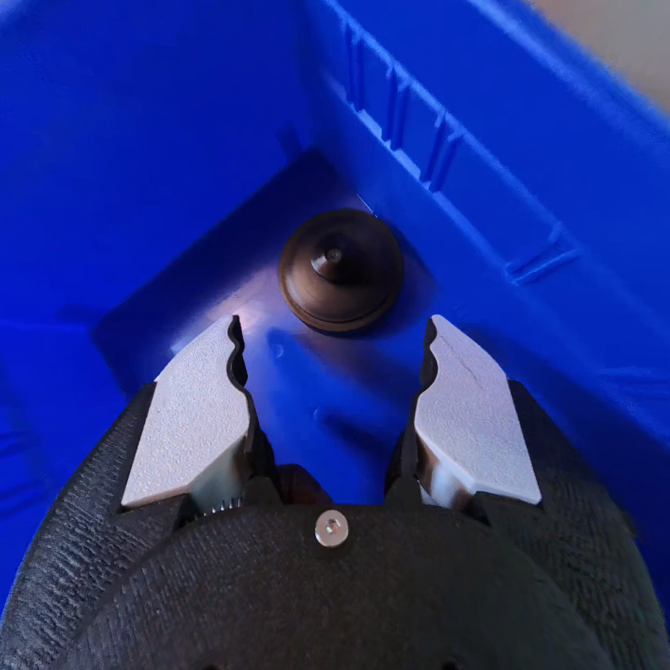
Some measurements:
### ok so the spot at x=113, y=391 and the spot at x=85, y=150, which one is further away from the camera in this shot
the spot at x=113, y=391

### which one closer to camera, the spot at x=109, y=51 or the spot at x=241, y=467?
the spot at x=241, y=467

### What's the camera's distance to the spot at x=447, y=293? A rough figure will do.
~15 centimeters

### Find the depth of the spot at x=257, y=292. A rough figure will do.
~16 centimeters

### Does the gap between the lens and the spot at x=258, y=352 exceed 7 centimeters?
yes

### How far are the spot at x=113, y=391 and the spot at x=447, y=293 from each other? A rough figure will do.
~19 centimeters

